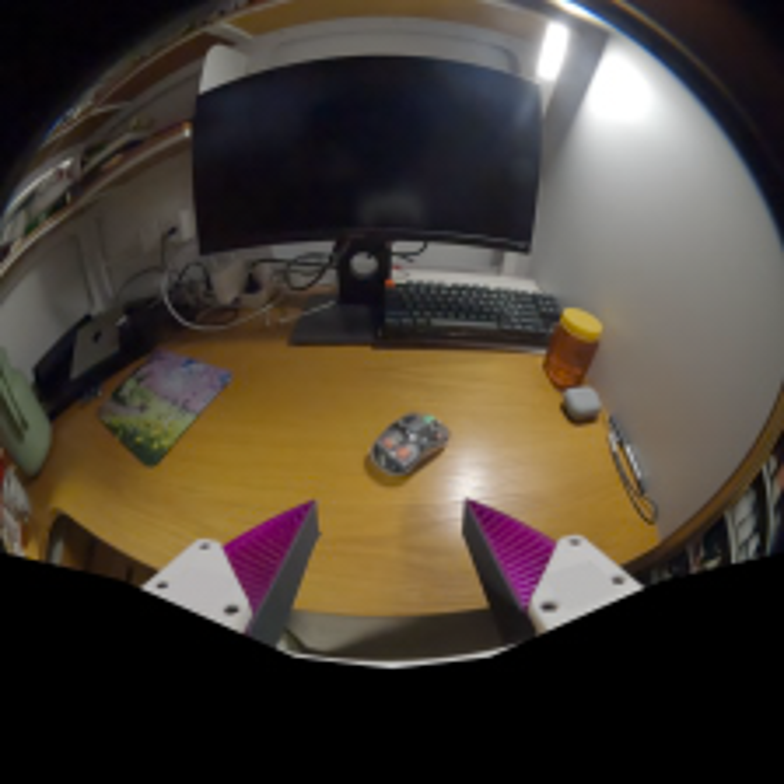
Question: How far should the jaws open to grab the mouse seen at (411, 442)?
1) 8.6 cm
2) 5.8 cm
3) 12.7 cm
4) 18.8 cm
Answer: 2) 5.8 cm

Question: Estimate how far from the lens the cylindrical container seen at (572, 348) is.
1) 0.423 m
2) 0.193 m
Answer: 1) 0.423 m

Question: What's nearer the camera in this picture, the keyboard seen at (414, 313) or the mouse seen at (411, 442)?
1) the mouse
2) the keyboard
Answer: 1) the mouse

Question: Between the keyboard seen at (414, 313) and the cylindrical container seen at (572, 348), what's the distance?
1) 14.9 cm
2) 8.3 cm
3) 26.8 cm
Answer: 3) 26.8 cm

